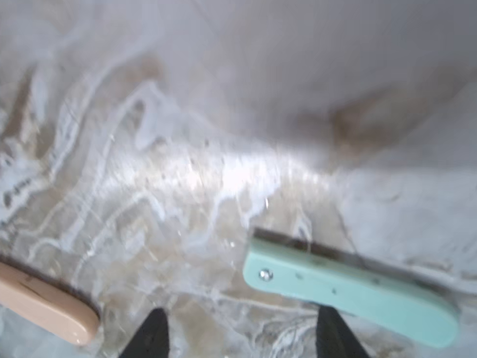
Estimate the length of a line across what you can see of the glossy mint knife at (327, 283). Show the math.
Physical size ≈ 9.3 cm
Opposite edges: (247, 255), (457, 329)
Size in pixels = √((457 - 247)² + (329 - 255)²) = 223 px
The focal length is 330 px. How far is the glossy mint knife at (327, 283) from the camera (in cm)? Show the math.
Distance from the camera = focal length · physical size / size in pixels = 330 · 9.3 / 223 = 13.8 cm
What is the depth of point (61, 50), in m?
0.135
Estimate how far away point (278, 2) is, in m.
0.116
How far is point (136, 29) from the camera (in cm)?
12.7
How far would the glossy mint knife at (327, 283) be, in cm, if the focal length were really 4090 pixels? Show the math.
Distance from the camera = focal length · physical size / size in pixels = 4090 · 9.3 / 223 = 170.6 cm
